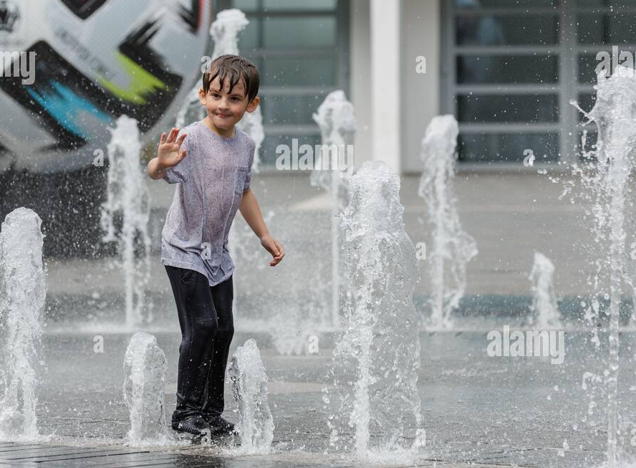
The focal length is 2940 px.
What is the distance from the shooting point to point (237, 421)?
33.0ft

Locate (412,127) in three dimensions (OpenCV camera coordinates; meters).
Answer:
(1.43, -1.61, 44.30)

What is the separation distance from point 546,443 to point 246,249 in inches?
466

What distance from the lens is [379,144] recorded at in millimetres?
40706

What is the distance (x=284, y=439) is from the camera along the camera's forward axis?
9925mm

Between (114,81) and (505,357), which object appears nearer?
(505,357)

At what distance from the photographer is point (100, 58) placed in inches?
763

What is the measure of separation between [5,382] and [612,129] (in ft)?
9.01

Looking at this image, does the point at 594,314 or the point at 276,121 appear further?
the point at 276,121

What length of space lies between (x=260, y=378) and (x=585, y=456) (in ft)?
3.61

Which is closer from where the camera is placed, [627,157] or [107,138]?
[627,157]

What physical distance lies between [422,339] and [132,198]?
7.04 m

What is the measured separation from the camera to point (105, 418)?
1078 cm

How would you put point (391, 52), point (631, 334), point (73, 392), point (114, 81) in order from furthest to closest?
point (391, 52), point (114, 81), point (631, 334), point (73, 392)

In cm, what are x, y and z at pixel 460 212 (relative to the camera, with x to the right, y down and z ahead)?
(137, -21, 2839)

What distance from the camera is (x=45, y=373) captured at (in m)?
12.7

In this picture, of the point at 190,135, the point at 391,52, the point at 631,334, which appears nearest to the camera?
the point at 190,135

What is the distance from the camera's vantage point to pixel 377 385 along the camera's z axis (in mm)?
10869

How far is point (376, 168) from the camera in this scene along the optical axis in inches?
444

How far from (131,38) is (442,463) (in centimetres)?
1080

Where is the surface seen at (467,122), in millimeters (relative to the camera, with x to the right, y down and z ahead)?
(2281, -1695, 44889)

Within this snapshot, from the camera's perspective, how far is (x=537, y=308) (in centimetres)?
1612

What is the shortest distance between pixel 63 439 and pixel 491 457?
1505 mm
